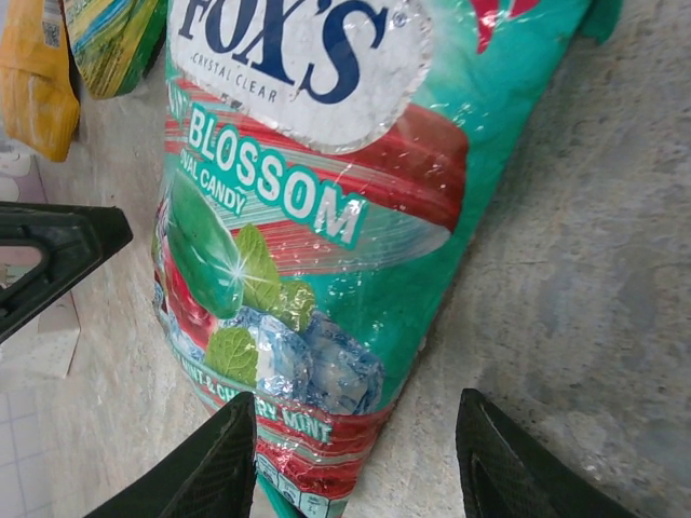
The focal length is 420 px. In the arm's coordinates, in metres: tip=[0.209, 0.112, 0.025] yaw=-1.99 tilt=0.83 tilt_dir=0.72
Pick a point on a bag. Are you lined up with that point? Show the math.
Bag: pixel (341, 134)
Spot straight below the gripper: (369, 408)
Offset right in the picture ≈ 0.003 m
Offset up in the picture ≈ 0.059 m
Picture right, in the arm's axes = (cos(yaw), sin(yaw)) = (cos(-1.99), sin(-1.99)) = (-0.407, -0.913)
Picture up, in the arm's axes = (-sin(yaw), cos(yaw)) = (0.913, -0.407)
Move = offset right * picture right + offset up * picture up = 0.003 * (-0.407, -0.913) + 0.059 * (0.913, -0.407) = (0.053, -0.027) m
Target = tip + move = (0.209, 0.112) + (0.053, -0.027) = (0.262, 0.085) m
Distance to move = sqrt(0.053^2 + (-0.027)^2) = 0.059 m
Lined up (within 0.02 m)? 0.059 >= 0.02, so no
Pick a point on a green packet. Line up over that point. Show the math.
Green packet: pixel (116, 35)
Spot straight below the gripper: (369, 408)
Offset right in the picture ≈ -0.143 m
Offset up in the picture ≈ 0.119 m
Picture right, in the arm's axes = (cos(yaw), sin(yaw)) = (cos(-1.99), sin(-1.99)) = (-0.407, -0.913)
Picture up, in the arm's axes = (-sin(yaw), cos(yaw)) = (0.913, -0.407)
Move = offset right * picture right + offset up * picture up = -0.143 * (-0.407, -0.913) + 0.119 * (0.913, -0.407) = (0.167, 0.082) m
Target = tip + move = (0.209, 0.112) + (0.167, 0.082) = (0.376, 0.194) m
Distance to move = sqrt(0.167^2 + 0.082^2) = 0.186 m
Lined up before the move (within 0.02 m)? 0.186 >= 0.02, so no
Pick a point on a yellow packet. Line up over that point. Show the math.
Yellow packet: pixel (37, 96)
Spot straight below the gripper: (369, 408)
Offset right in the picture ≈ -0.311 m
Offset up in the picture ≈ 0.123 m
Picture right, in the arm's axes = (cos(yaw), sin(yaw)) = (cos(-1.99), sin(-1.99)) = (-0.407, -0.913)
Picture up, in the arm's axes = (-sin(yaw), cos(yaw)) = (0.913, -0.407)
Move = offset right * picture right + offset up * picture up = -0.311 * (-0.407, -0.913) + 0.123 * (0.913, -0.407) = (0.239, 0.234) m
Target = tip + move = (0.209, 0.112) + (0.239, 0.234) = (0.448, 0.346) m
Distance to move = sqrt(0.239^2 + 0.234^2) = 0.334 m
Lined up before the move (within 0.02 m)? 0.334 >= 0.02, so no
